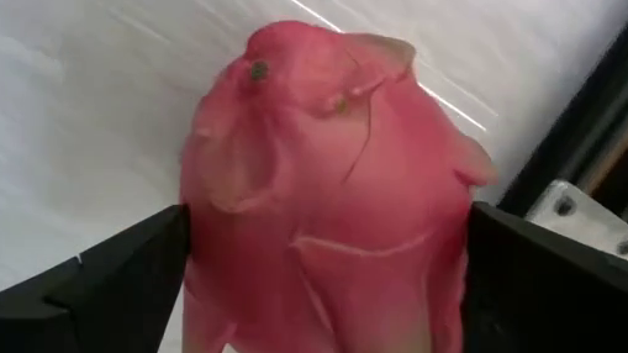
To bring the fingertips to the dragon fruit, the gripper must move 0.6 centimeters left, 1.7 centimeters up and 2.0 centimeters back.
